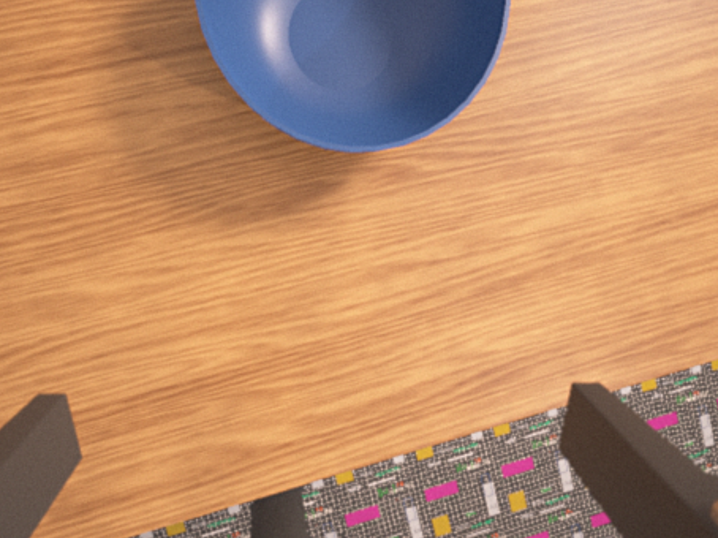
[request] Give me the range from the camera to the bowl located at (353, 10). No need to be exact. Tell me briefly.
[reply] Somewhere near 13 inches.
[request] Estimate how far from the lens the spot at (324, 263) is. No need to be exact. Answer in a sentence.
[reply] I'd estimate 13 inches.
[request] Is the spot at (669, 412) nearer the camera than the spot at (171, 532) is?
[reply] No
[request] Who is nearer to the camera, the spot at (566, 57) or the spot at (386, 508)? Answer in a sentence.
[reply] The spot at (566, 57) is the nearer one.
